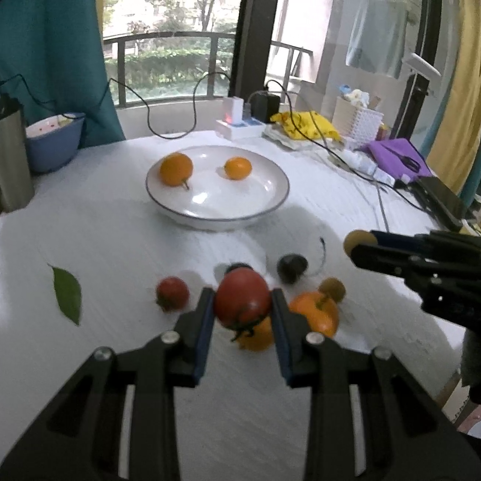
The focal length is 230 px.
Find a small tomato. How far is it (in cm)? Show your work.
Position in the image: (172, 293)
Edge pixels: (172, 276), (172, 312)
Span in the image = 312 - 276 = 36 px
Physical span ≈ 2.7 cm
Distance = focal length * physical span / span in the image = 230 * 2.7 / 36 = 17.2 cm
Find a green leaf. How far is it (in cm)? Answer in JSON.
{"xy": [67, 294], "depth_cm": 15.7}
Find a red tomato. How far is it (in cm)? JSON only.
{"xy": [242, 302], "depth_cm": 10.4}
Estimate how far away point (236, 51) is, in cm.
42.8
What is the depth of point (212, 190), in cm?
28.6
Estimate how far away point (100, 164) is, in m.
0.322
